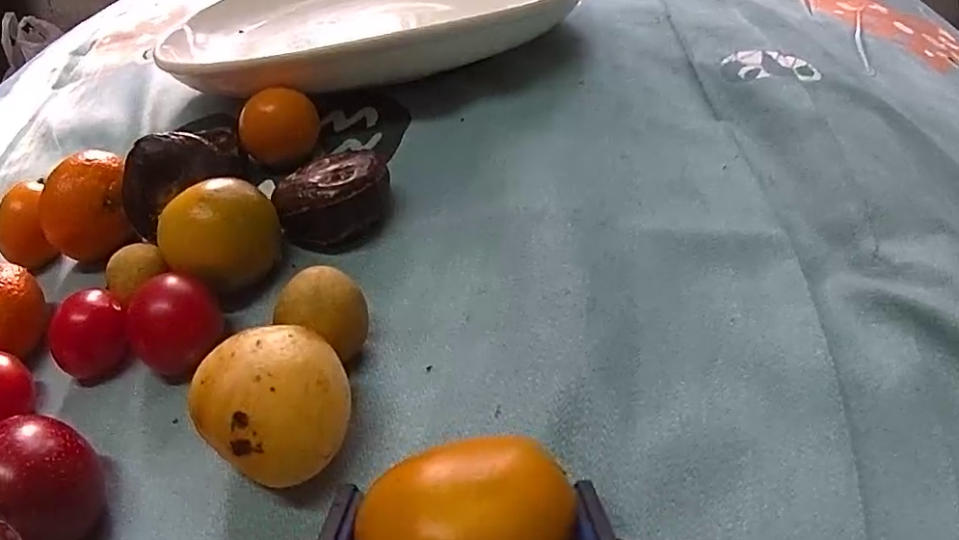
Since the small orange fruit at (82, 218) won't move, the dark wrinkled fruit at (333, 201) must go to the left in the image to meet it.
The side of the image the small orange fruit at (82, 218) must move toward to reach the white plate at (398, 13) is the right.
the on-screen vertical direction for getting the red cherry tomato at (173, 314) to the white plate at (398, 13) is up
